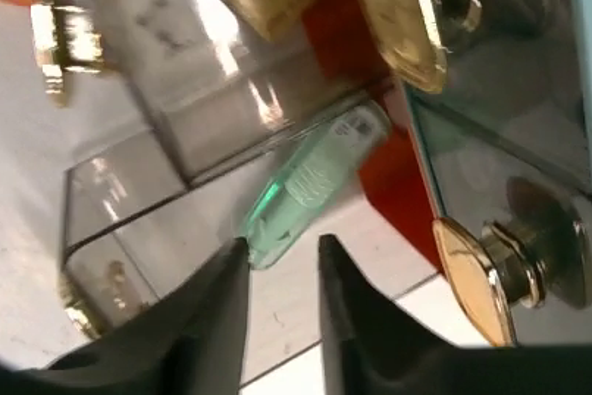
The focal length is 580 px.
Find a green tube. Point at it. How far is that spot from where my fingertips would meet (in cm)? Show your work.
Where the fingertips would meet: pixel (283, 249), depth ≈ 14.9 cm
Green tube: pixel (309, 178), depth ≈ 24.5 cm
Ahead = object depth - fingertip depth = 24.5 - 14.9 = 9.6 cm
Right of the fingertips ≈ 0.7 cm
Down from the fingertips ≈ -1.8 cm
Straight-line distance = √(ahead² + right² + down²) = √(9.6² + 0.7² + (-1.8)²) = 9.8 cm
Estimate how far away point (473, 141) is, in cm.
13.7
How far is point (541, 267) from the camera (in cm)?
13.9
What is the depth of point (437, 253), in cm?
20.8
